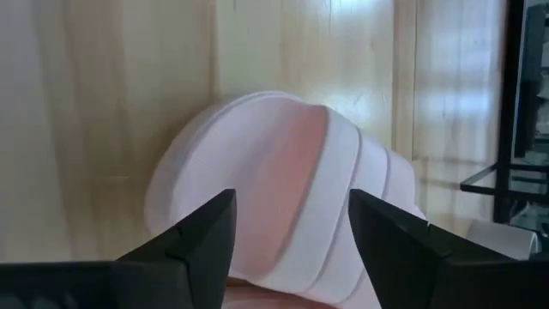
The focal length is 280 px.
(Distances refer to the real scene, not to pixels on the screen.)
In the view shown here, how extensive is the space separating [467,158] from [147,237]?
17.69 inches

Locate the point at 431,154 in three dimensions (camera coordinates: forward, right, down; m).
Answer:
(0.327, 0.187, 0.001)

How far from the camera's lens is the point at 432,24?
29.6cm

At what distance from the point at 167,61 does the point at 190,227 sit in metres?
0.085

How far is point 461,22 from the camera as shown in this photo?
13.69 inches

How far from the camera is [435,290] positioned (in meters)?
0.060

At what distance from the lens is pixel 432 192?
13.22 inches

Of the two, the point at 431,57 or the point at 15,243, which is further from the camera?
the point at 431,57

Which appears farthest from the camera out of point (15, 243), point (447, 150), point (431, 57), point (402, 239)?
point (447, 150)

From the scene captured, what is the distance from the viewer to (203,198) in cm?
13.1

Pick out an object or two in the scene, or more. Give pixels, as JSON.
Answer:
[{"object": "pink slide", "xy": [283, 193]}]

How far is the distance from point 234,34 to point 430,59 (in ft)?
0.810

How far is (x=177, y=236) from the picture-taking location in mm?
69

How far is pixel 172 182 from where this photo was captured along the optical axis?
0.123 m

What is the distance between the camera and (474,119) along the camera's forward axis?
417 millimetres

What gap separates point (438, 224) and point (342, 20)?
290mm

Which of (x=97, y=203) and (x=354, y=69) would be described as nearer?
(x=97, y=203)

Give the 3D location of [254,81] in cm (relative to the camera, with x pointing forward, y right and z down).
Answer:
(15.8, -1.0, -4.0)
